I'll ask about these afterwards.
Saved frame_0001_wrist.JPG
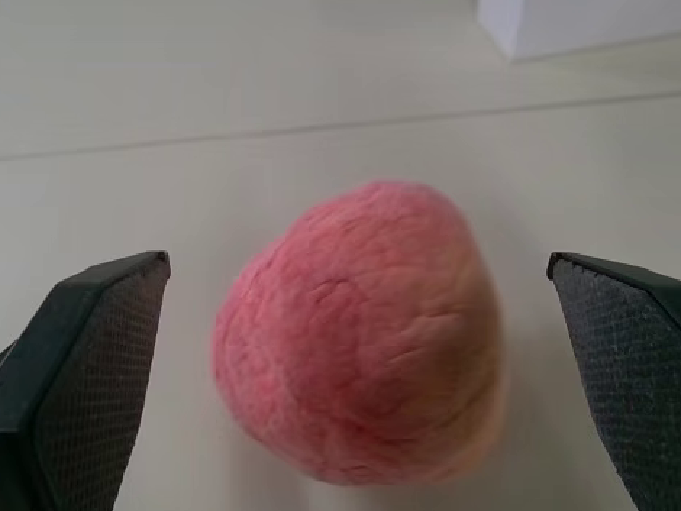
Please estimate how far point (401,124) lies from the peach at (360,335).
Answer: Approximately 142 millimetres.
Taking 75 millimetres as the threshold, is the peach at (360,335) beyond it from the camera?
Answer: Yes.
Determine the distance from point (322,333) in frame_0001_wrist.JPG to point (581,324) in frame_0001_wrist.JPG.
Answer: Approximately 44 millimetres.
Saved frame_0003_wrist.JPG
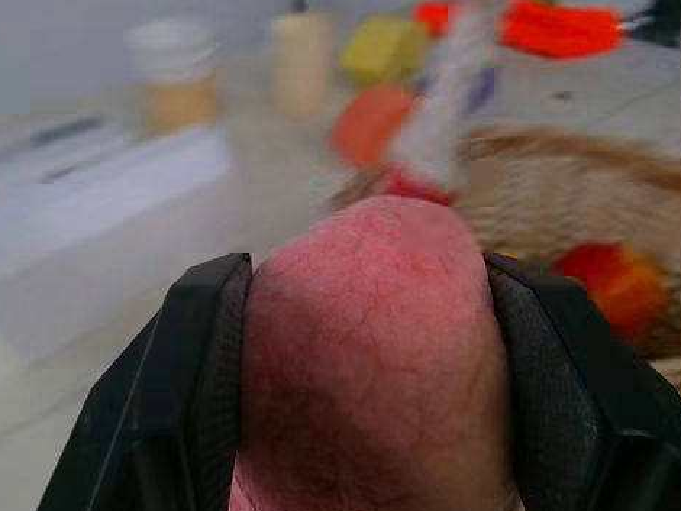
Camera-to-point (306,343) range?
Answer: Approximately 80 millimetres.
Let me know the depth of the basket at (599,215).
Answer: Approximately 323 millimetres.
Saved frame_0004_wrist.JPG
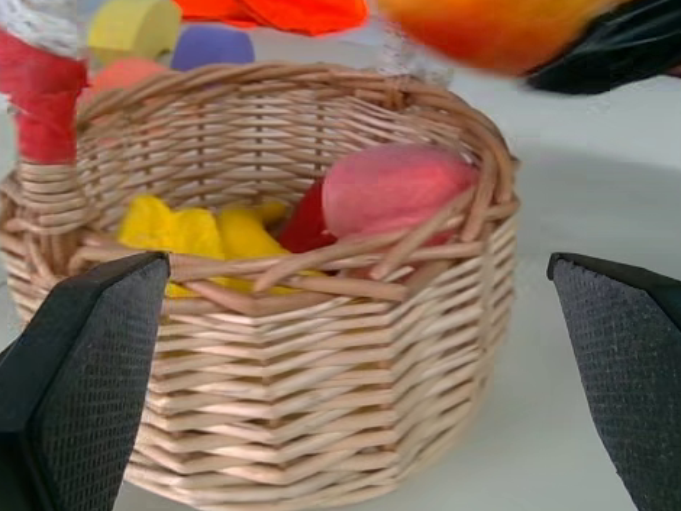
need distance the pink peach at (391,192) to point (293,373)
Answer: Approximately 92 millimetres.
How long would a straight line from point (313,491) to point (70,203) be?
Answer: Approximately 123 millimetres.
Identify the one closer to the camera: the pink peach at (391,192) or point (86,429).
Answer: Point (86,429).
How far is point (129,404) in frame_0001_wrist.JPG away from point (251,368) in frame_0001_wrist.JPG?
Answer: Approximately 36 millimetres.
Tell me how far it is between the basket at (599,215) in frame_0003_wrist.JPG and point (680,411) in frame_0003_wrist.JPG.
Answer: Approximately 280 millimetres.
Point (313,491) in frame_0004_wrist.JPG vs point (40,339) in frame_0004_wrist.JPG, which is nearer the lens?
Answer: Point (40,339) in frame_0004_wrist.JPG.
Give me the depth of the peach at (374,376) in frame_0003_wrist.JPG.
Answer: Approximately 77 millimetres.
